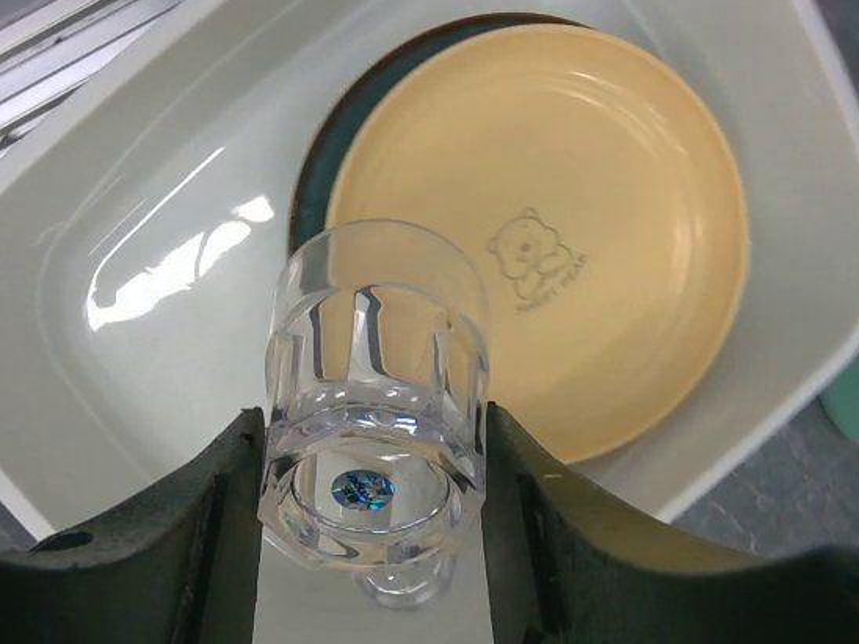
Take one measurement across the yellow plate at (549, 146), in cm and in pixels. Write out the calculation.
Real size: about 19.5 cm
Edge pixels: (421, 64), (708, 367)
Size in the image = sqrt((708 - 421)^2 + (367 - 64)^2) = 417 px
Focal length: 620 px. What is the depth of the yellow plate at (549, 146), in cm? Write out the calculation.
Distance from the camera = focal length * real size / size in the image = 620 * 19.5 / 417 = 29.0 cm
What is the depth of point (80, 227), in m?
0.274
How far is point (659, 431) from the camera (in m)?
0.299
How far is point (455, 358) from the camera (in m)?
0.131
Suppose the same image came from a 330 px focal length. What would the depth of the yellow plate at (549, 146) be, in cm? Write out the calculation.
Distance from the camera = focal length * real size / size in the image = 330 * 19.5 / 417 = 15.4 cm
